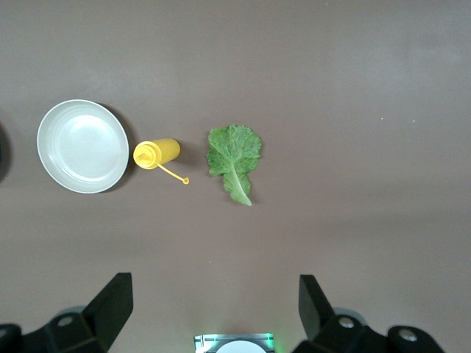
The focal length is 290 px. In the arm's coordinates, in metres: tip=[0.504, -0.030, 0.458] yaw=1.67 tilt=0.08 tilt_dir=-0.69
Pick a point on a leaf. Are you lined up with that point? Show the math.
Leaf: pixel (232, 156)
Where the gripper would land: (241, 170)
Offset right in the image ≈ -0.017 m
Offset up in the image ≈ 0.031 m
Image right, in the arm's axes = (cos(yaw), sin(yaw)) = (cos(1.67), sin(1.67)) = (-0.099, 0.995)
Image up, in the arm's axes = (-sin(yaw), cos(yaw)) = (-0.995, -0.099)
Move = offset right × image right + offset up × image up = -0.017 × (-0.099, 0.995) + 0.031 × (-0.995, -0.099) = (-0.029, -0.020) m
Target = tip + move = (0.504, -0.030) + (-0.029, -0.020) = (0.475, -0.050) m
Length of the move = √((-0.029)² + (-0.020)²) = 0.035 m
Lined up (within 0.02 m)? 0.035 ≥ 0.02, so no
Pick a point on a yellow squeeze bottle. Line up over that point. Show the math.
Yellow squeeze bottle: pixel (154, 154)
Where the gripper would land: (241, 170)
Offset right in the image ≈ -0.139 m
Offset up in the image ≈ 0.047 m
Image right, in the arm's axes = (cos(yaw), sin(yaw)) = (cos(1.67), sin(1.67)) = (-0.099, 0.995)
Image up, in the arm's axes = (-sin(yaw), cos(yaw)) = (-0.995, -0.099)
Move = offset right × image right + offset up × image up = -0.139 × (-0.099, 0.995) + 0.047 × (-0.995, -0.099) = (-0.033, -0.143) m
Target = tip + move = (0.504, -0.030) + (-0.033, -0.143) = (0.471, -0.173) m
Length of the move = √((-0.033)² + (-0.143)²) = 0.147 m
Lined up already (within 0.02 m)? 0.147 ≥ 0.02, so no
